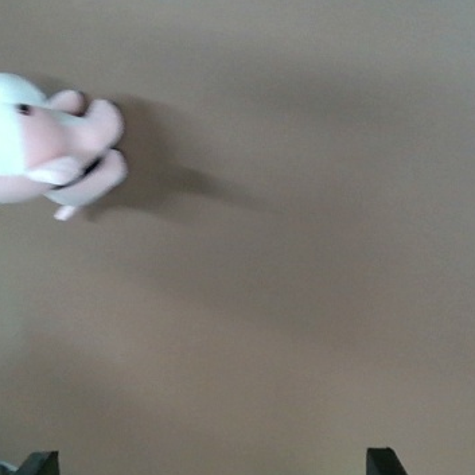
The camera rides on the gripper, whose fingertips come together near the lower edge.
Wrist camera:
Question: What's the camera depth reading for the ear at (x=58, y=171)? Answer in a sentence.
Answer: The distance between the lens and the ear at (x=58, y=171) is 45 centimeters.

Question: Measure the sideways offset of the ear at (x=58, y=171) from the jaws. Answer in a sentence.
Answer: The left-right offset of the ear at (x=58, y=171) with respect to the end effector is 15 centimeters left.

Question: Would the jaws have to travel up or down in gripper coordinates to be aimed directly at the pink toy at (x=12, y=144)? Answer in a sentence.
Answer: In the gripper frame, the vertical direction toward the pink toy at (x=12, y=144) is up.

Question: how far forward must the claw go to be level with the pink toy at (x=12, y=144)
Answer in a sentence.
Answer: Moving straight along its axis, the tool tip reaches the level of the pink toy at (x=12, y=144) after 30 centimeters.

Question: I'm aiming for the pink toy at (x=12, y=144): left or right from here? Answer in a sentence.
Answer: In this image, the pink toy at (x=12, y=144) sits on the gripper's left.

